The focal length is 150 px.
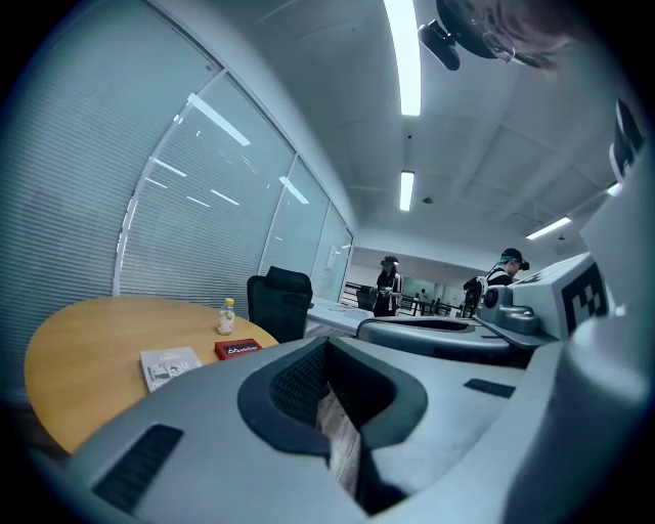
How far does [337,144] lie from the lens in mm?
2283

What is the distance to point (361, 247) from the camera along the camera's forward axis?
4.12 metres

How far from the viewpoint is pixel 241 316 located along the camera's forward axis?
129.8cm

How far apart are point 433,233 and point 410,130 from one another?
2.65m

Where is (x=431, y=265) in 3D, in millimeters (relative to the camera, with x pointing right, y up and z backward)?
(2915, -92, -3848)

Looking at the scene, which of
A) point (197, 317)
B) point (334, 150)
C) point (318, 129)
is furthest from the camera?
point (334, 150)

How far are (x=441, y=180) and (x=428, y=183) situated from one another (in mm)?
288

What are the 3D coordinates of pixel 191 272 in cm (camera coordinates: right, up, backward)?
(-91.9, -7.1, -85.5)

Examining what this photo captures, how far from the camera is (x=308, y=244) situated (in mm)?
2189

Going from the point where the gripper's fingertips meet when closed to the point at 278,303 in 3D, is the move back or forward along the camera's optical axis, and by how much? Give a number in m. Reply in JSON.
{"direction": "forward", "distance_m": 0.965}

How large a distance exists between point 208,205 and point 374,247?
3775mm

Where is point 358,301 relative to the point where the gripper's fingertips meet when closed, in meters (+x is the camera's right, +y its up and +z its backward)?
(0.665, -0.781, -3.086)

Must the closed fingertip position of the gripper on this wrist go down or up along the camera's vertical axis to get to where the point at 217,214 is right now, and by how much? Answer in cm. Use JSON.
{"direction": "up", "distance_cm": 40.0}

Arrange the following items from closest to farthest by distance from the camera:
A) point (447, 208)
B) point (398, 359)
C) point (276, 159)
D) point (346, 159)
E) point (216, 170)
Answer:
1. point (398, 359)
2. point (216, 170)
3. point (276, 159)
4. point (346, 159)
5. point (447, 208)

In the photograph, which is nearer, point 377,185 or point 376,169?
point 376,169

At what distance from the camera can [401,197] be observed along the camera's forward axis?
2.55 metres

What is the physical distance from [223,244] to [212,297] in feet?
1.38

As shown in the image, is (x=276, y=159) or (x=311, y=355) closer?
(x=311, y=355)

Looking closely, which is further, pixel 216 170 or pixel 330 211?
pixel 330 211

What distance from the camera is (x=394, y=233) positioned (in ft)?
12.81

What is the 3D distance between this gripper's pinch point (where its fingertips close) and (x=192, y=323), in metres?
0.84

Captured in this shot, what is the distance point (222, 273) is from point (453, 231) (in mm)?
4873

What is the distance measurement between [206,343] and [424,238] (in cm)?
447.5

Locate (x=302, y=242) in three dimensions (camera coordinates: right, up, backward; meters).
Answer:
(-0.331, 0.272, -2.046)

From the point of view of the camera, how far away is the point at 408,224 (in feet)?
12.49

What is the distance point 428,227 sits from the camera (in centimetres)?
363.6

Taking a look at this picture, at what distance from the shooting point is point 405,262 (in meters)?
4.23
